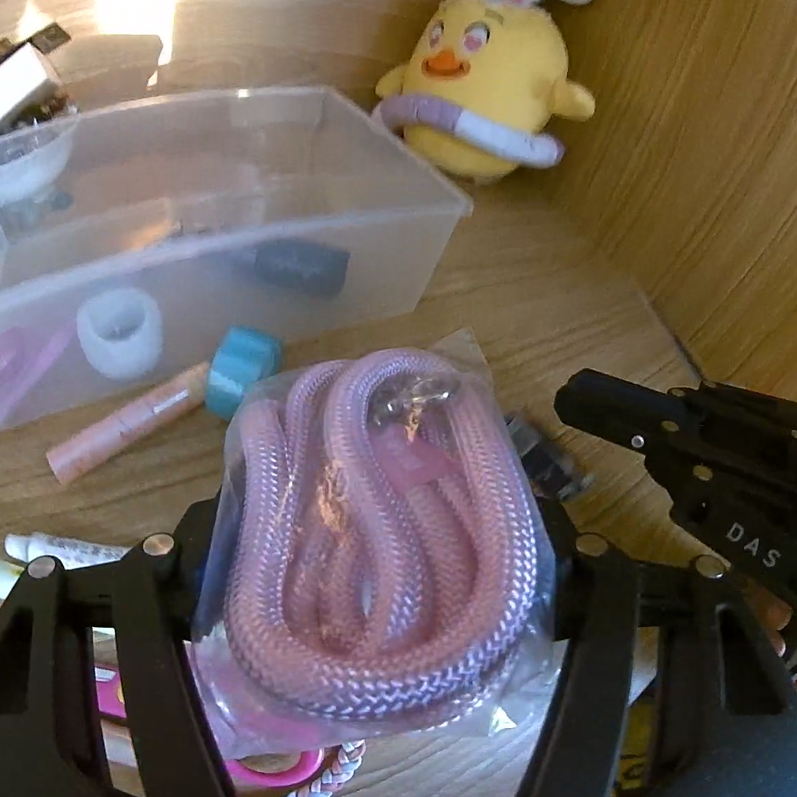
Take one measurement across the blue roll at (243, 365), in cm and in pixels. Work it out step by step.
True size ≈ 3.8 cm
Endpoints: (218, 417), (261, 331)
Apparent size = √((261 − 218)² + (417 − 331)²) = 96 px
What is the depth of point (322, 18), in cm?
28.9
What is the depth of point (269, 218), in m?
0.26
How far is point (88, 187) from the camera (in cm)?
21.5
